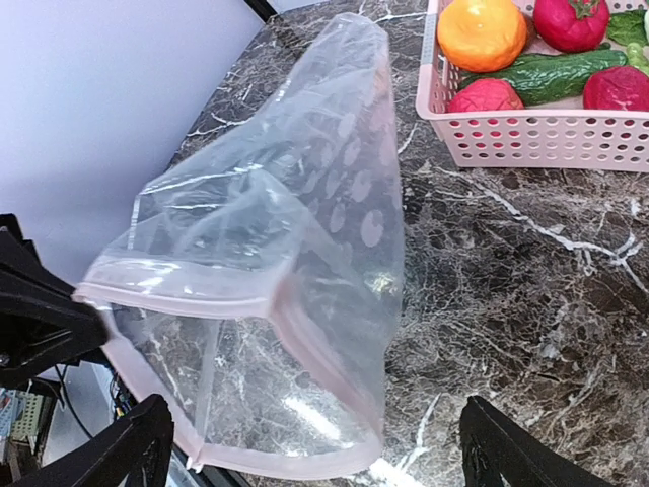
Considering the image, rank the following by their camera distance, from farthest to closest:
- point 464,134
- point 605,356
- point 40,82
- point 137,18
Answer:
point 137,18, point 40,82, point 464,134, point 605,356

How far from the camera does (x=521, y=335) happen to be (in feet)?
0.720

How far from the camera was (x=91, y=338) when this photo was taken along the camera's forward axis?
0.383 feet

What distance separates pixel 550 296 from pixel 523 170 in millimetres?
113

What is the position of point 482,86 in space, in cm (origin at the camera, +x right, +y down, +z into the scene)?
(13.3, -12.5, 23.6)

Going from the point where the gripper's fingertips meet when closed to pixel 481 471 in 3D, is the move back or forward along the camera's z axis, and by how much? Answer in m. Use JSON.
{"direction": "back", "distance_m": 0.017}

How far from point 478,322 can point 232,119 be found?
1.625 ft

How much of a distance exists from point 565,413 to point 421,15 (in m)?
0.502

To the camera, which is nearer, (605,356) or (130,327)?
(130,327)

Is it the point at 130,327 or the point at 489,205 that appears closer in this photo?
the point at 130,327

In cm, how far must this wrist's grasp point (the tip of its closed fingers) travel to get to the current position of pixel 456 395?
18.3

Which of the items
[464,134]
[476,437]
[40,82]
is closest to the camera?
[476,437]

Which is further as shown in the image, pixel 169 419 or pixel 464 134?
pixel 464 134

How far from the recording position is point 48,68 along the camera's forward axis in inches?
17.47

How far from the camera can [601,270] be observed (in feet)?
0.653

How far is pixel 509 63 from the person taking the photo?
24.5 centimetres

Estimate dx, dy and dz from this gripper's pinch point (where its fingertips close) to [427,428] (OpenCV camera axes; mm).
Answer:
(85, 89, 137)

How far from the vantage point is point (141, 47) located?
56.0 centimetres

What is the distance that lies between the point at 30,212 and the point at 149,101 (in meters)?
0.319

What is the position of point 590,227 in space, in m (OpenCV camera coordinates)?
(0.217, -0.013, 0.214)

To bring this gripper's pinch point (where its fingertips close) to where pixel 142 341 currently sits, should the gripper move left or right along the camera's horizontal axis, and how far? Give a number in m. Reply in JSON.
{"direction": "left", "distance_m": 0.073}

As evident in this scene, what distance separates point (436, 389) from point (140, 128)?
671mm

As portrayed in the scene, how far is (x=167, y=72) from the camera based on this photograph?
61.6 centimetres

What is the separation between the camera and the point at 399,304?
11.02 inches

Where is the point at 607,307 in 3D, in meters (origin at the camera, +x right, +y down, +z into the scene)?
(0.213, 0.047, 0.188)

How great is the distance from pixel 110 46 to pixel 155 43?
99mm

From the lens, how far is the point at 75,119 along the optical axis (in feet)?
1.682
